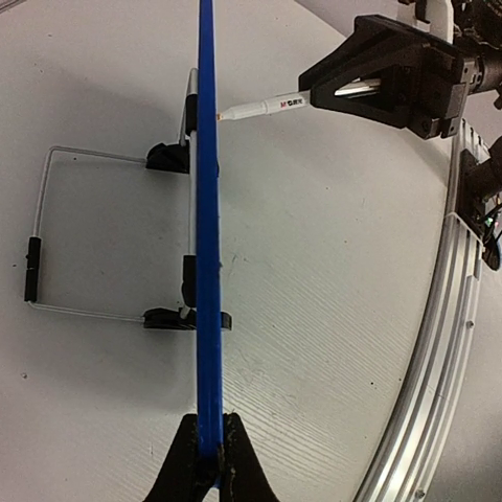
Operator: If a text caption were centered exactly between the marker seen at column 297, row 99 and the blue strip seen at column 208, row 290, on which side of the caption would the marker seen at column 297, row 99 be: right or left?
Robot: Right
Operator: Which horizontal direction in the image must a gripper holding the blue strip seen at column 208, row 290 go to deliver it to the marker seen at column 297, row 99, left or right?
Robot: Right
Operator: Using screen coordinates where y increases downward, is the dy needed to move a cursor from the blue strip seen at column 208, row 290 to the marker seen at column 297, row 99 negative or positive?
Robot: Negative
